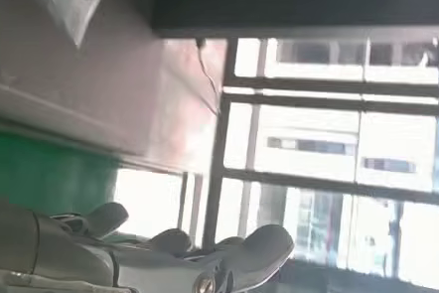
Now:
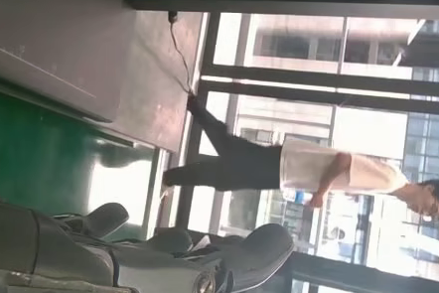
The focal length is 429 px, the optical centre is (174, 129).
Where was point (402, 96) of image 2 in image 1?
[430, 102]
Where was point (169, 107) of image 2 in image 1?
[198, 132]
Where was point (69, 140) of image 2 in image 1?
[97, 173]
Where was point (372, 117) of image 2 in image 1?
[400, 123]
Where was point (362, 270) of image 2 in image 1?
[395, 282]
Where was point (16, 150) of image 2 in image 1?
[45, 189]
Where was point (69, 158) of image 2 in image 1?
[97, 191]
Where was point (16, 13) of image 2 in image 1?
[44, 57]
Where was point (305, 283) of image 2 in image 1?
out of view
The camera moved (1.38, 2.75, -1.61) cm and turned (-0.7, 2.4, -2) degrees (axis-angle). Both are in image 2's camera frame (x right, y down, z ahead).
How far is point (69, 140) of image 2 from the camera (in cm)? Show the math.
Match in image 1: (97, 173)
Lens distortion: small
With the camera's turn undone = (97, 173) rotated by (0.7, -2.4, 2) degrees = (77, 165)
Parallax in y = 165 - 140 = 25 px
Pixels from centre = 165 - 129 = 36 px
Depth = (focal length * move down - pixels from centre * move ahead) / parallax = (429 * 2.75 - 36 * (-1.61)) / 25 = (1179.75 - (-57.96)) / 25 = 1237.71 / 25 = 49.5 cm
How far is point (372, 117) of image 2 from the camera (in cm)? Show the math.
Match in image 1: (400, 123)
Lens distortion: small
With the camera's turn undone = (400, 123) rotated by (0.7, -2.4, 2) degrees = (378, 125)
Parallax in y = 125 - 117 = 8 px, too small to triangulate
Depth ~ 153.0 cm
